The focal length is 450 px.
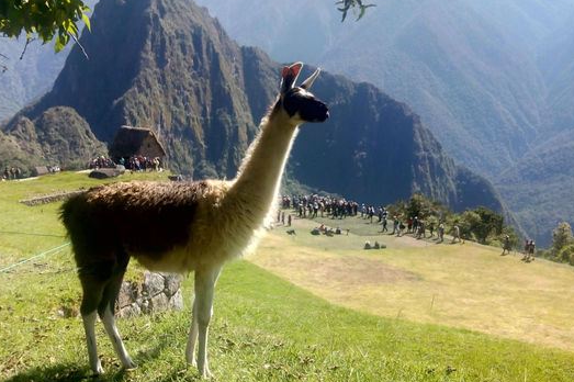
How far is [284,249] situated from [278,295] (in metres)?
10.8

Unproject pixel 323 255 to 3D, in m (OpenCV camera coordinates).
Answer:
(1.75, 3.17, 23.02)

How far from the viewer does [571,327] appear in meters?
13.5

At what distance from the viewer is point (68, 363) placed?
4362 mm

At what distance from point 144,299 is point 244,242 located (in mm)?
3148

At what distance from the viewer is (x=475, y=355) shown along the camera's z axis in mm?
7030

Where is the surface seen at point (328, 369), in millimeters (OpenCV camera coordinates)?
(401, 1772, 4686)

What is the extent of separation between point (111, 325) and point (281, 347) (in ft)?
6.75

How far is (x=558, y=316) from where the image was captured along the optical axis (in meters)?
14.6

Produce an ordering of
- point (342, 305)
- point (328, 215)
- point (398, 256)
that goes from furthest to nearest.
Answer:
point (328, 215)
point (398, 256)
point (342, 305)

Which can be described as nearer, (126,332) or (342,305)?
(126,332)

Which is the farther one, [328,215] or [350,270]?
[328,215]

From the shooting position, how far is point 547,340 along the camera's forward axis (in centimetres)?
1214

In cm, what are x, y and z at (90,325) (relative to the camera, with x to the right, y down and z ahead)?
(-178, 121, 405)

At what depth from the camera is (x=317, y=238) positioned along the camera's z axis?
29.7 m

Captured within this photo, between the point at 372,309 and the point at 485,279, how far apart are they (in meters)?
7.74

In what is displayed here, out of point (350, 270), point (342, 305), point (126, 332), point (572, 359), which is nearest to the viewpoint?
point (126, 332)

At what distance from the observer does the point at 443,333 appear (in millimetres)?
9579

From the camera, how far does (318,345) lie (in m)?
5.94

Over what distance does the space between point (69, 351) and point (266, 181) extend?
8.85ft

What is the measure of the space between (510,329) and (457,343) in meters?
5.66

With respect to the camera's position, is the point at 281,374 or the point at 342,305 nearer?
the point at 281,374

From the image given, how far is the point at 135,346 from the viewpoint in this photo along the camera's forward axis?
4.94m
